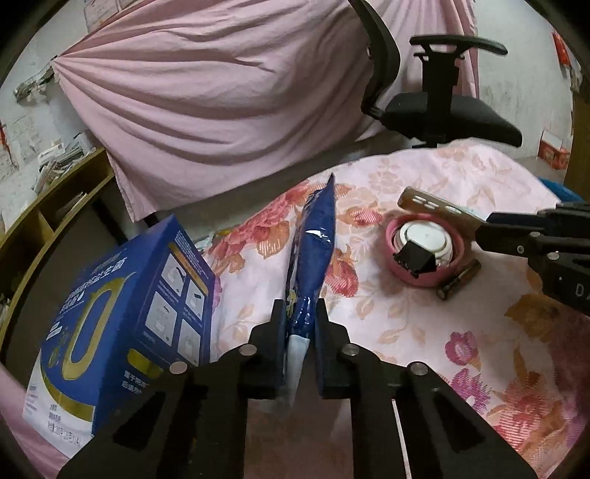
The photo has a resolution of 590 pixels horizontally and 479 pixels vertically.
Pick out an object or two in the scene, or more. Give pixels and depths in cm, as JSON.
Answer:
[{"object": "pink floral cloth", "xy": [405, 350], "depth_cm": 9.4}, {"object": "blue carton", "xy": [121, 306], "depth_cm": 7.6}, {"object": "phone case", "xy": [435, 206], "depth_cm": 13.2}, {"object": "long blue foil pouch", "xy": [313, 235], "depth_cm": 12.8}]

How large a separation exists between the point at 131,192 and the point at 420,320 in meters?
1.113

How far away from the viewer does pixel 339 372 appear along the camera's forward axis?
6.6cm

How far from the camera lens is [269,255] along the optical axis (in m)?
0.169

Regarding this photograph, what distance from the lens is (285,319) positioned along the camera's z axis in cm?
9.8

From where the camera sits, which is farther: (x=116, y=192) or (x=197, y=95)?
(x=116, y=192)

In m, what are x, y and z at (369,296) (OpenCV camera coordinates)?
(0.042, 0.027, 0.122)

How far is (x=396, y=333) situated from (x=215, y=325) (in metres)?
0.115

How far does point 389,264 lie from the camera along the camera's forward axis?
133mm

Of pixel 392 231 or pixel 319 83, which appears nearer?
pixel 392 231

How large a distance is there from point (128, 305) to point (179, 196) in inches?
37.56

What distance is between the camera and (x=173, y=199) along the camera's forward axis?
2.941 feet

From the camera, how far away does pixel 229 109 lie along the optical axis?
72.2 cm

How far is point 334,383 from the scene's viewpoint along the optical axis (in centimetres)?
6.1

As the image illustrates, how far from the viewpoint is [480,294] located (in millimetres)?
99

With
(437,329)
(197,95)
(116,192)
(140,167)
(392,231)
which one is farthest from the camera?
(116,192)

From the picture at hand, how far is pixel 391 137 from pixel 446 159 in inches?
35.22

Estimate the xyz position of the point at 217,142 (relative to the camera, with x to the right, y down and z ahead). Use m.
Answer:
(-0.311, -0.423, 0.792)
